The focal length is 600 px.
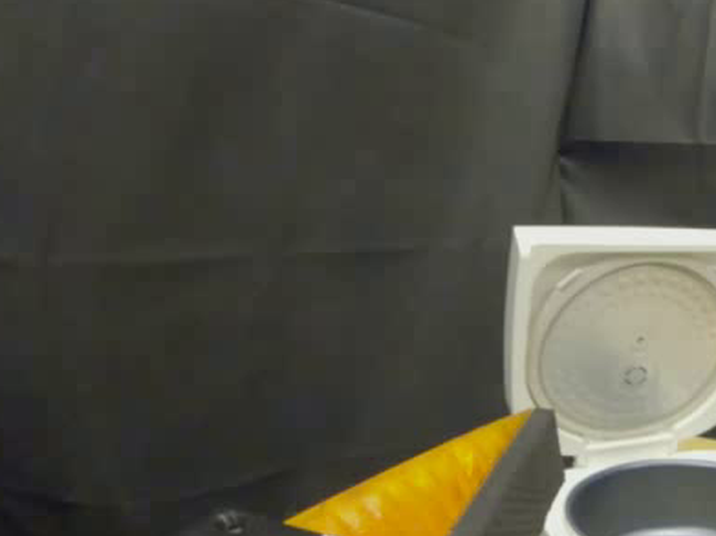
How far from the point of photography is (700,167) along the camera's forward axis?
88.4cm

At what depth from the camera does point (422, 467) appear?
13.3 centimetres

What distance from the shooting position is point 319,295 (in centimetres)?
92.0

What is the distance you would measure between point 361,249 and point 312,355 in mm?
206

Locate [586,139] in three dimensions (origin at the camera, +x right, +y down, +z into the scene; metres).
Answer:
(0.450, -0.291, 1.070)

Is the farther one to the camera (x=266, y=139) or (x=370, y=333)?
(x=370, y=333)

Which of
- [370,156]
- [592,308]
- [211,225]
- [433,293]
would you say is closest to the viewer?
[592,308]

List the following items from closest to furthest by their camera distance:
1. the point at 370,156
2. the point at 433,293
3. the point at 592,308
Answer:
the point at 592,308 < the point at 370,156 < the point at 433,293

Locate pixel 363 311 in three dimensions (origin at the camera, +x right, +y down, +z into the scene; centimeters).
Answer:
(0.6, 7.9, 96.4)

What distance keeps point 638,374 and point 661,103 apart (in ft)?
2.294

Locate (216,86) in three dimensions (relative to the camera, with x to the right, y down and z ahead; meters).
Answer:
(-0.217, -0.256, 0.776)

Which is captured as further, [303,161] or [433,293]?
[433,293]

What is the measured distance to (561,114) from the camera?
112.7 cm

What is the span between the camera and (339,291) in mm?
936

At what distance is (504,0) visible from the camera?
101.6cm

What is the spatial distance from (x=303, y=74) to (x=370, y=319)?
438 mm

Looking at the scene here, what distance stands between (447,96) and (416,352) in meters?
0.508

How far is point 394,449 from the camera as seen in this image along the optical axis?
102.0cm

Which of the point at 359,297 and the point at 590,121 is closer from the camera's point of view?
the point at 359,297

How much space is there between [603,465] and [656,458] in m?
0.055

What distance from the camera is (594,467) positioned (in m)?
0.544

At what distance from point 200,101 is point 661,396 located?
69.9 centimetres

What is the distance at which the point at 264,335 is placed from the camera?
0.877 meters
